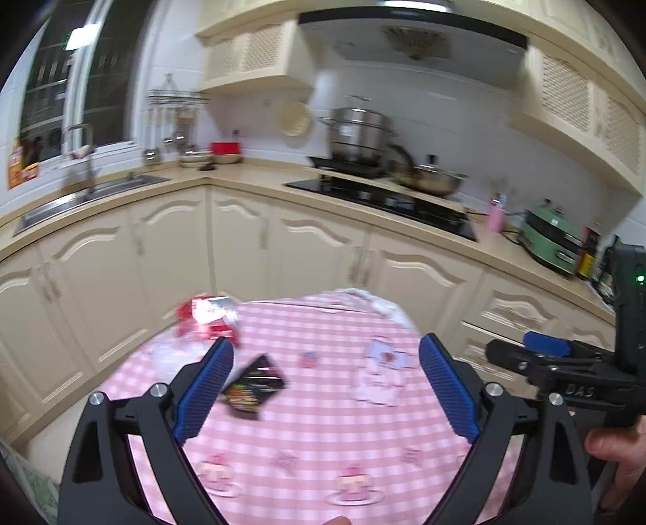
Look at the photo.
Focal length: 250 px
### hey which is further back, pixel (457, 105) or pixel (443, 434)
It would be pixel (457, 105).

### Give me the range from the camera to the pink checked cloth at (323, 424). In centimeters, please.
The camera is 25.3 cm from the pink checked cloth at (323, 424).

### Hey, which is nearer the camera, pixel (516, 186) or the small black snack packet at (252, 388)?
The nearer one is the small black snack packet at (252, 388).

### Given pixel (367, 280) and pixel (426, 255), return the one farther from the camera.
The farther one is pixel (367, 280).

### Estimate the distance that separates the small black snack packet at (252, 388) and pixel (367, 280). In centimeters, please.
Around 66.1 cm.

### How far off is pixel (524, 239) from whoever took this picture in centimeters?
Around 78.8 cm.

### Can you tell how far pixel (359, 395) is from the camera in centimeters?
It's roughly 29.6 cm from the lens.

